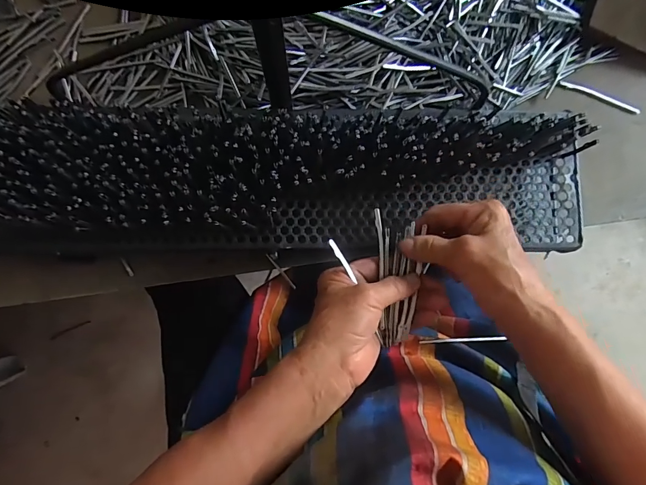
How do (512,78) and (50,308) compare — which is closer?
(512,78)

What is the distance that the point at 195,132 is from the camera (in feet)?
1.092

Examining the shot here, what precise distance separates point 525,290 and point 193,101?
413mm

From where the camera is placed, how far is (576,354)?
0.884ft

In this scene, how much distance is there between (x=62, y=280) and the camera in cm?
41.7

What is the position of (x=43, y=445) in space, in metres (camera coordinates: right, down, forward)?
(-0.680, 0.494, 0.912)

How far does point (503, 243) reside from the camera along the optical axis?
0.951 feet

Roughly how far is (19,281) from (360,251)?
0.375 m

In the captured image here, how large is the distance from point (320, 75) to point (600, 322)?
99.6 cm

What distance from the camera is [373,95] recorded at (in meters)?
0.440

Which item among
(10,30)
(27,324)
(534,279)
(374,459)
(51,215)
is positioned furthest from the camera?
(27,324)

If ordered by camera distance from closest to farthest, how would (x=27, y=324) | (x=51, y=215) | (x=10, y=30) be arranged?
(x=51, y=215)
(x=10, y=30)
(x=27, y=324)

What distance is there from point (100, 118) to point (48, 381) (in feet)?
2.835

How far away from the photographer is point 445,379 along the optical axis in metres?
0.345

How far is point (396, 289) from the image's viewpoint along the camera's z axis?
31.0 cm

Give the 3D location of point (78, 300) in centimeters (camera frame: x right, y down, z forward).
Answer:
(-61.8, 14.8, 95.0)

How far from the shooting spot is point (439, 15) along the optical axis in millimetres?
444

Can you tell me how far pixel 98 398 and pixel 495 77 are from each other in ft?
3.529

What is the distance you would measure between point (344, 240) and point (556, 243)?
0.715ft

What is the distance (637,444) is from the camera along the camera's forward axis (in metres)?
0.258

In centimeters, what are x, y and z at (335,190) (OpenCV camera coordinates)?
(1.3, -5.2, 38.5)

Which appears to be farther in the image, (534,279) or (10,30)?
(10,30)

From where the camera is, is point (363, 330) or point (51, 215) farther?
point (51, 215)
